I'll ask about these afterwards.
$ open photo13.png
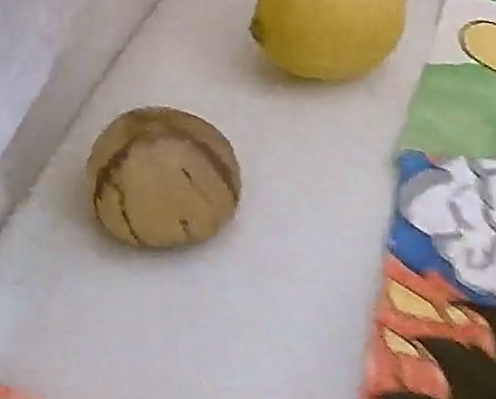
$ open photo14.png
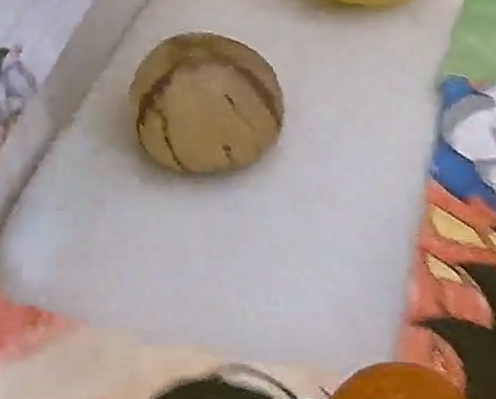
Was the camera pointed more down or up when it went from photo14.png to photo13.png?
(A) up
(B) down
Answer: (A) up
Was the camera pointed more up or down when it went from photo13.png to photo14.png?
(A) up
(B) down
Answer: (B) down
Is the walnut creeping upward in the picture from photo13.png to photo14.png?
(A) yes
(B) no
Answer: (A) yes
